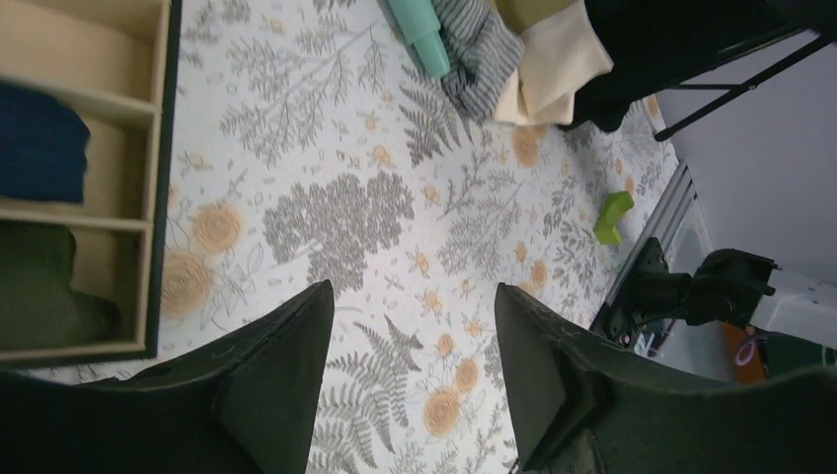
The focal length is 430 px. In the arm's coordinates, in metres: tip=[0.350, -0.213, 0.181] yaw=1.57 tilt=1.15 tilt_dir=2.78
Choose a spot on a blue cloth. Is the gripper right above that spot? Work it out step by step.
Blue cloth: at (44, 133)
Going straight down, the gripper lands at: (259, 298)
Error right in the image ~ -0.112 m
Error up in the image ~ 0.068 m
Image right, in the arm's axes = (cos(yaw), sin(yaw)) = (cos(1.57), sin(1.57)) = (0.001, 1.000)
Image up, in the arm's axes = (-sin(yaw), cos(yaw)) = (-1.000, 0.001)
Move = error right * image right + error up * image up = -0.112 * (0.001, 1.000) + 0.068 * (-1.000, 0.001) = (-0.068, -0.112) m
Target = tip + move = (0.350, -0.213) + (-0.068, -0.112) = (0.282, -0.325) m
Length of the move = sqrt((-0.068)**2 + (-0.112)**2) = 0.131 m
Lined up (within 0.02 m)? 0.131 >= 0.02, so no
